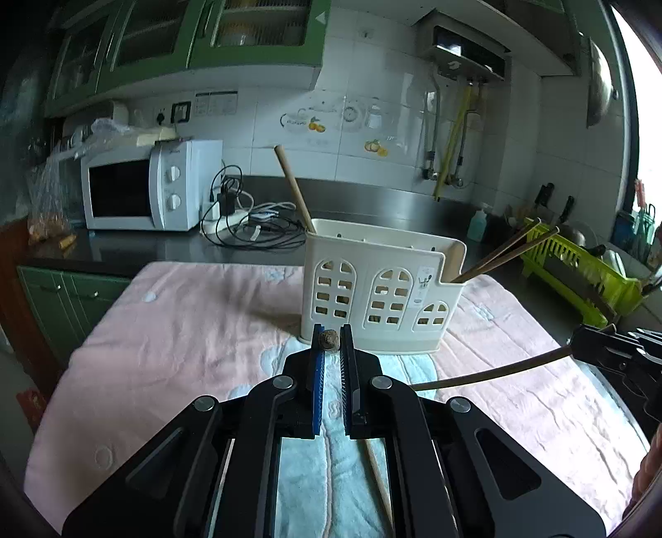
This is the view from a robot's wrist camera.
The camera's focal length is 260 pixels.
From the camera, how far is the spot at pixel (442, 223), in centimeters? Looks like 107.0 cm.
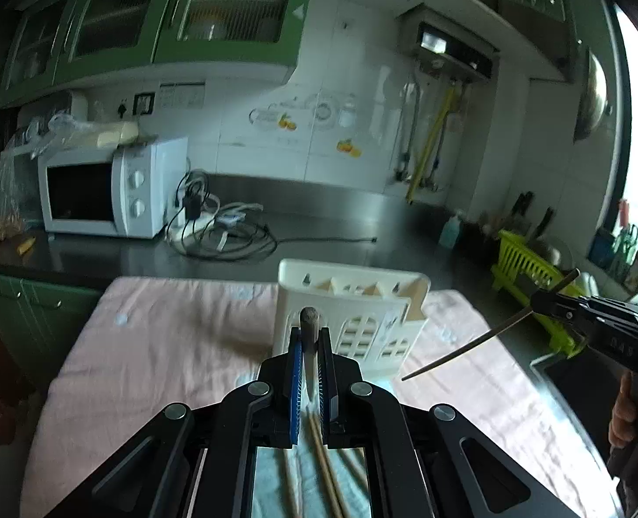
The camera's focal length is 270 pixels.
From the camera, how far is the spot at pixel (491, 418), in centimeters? Looks like 29.1 cm.
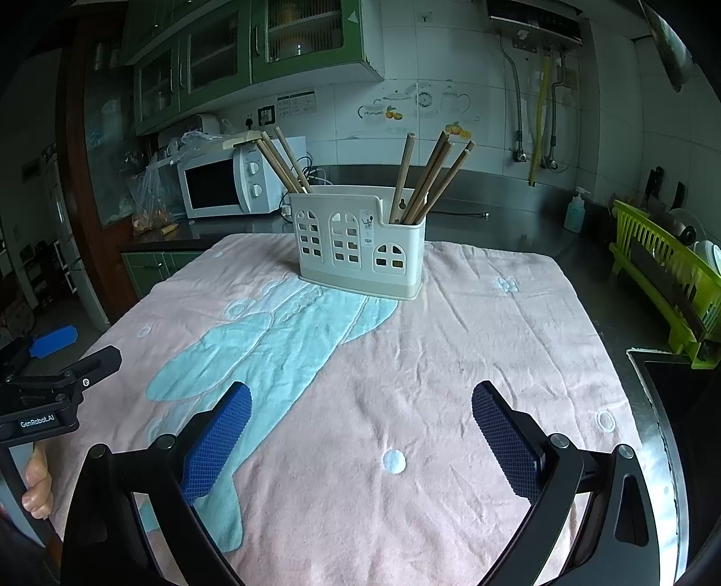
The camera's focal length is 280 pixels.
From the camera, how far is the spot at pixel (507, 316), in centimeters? Looks like 34.0 cm.
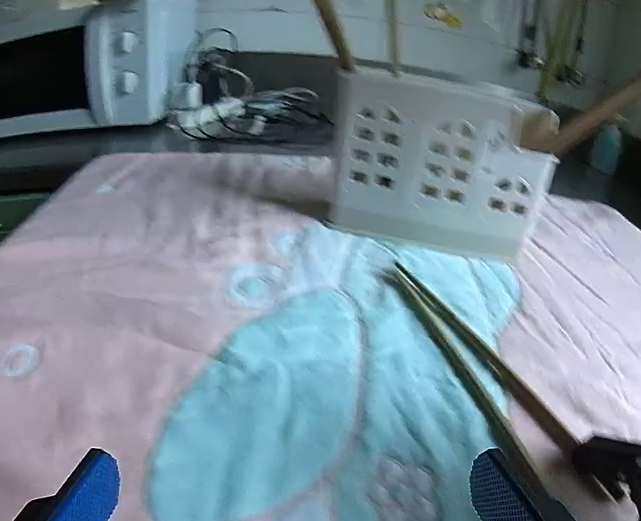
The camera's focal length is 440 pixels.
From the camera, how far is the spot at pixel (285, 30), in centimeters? Looks like 95.6 cm.
